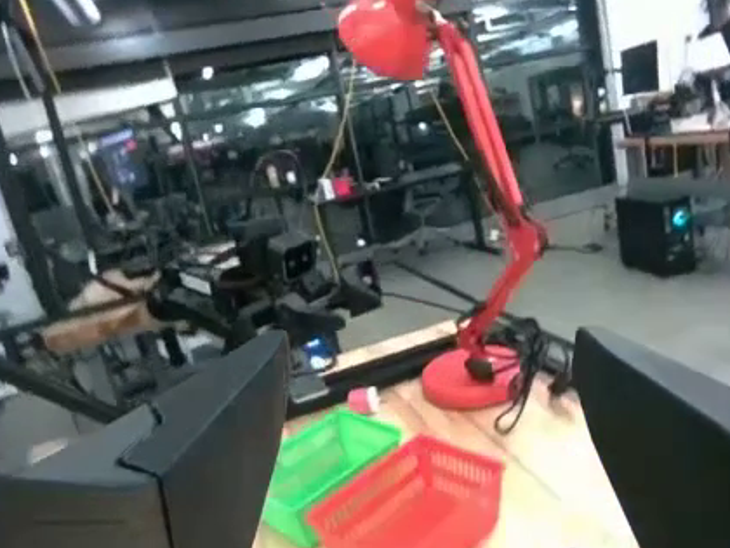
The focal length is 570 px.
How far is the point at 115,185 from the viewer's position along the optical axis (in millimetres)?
3811

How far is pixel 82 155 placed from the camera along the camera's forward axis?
3740mm

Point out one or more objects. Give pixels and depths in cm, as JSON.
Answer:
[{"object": "bins", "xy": [430, 460], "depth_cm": 55.5}]

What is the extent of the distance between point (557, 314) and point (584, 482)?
9.002 ft

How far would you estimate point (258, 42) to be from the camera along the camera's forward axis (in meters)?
4.064

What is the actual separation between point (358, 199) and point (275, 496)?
12.628 feet

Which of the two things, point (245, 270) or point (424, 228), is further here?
point (424, 228)

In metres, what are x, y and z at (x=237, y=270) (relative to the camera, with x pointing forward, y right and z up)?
(0.730, -0.161, 0.005)

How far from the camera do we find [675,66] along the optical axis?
3.610 m

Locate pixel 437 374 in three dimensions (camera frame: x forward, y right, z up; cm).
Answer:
(76.9, 9.9, -13.7)

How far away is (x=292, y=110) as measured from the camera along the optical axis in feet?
13.743

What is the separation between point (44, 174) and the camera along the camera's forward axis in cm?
357.1

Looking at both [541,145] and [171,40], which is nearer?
[171,40]

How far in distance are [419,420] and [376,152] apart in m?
3.825

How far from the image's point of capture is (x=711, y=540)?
0.223ft

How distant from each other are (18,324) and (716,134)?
11.132ft

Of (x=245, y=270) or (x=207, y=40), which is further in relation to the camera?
(x=207, y=40)

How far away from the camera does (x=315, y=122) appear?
4246 millimetres
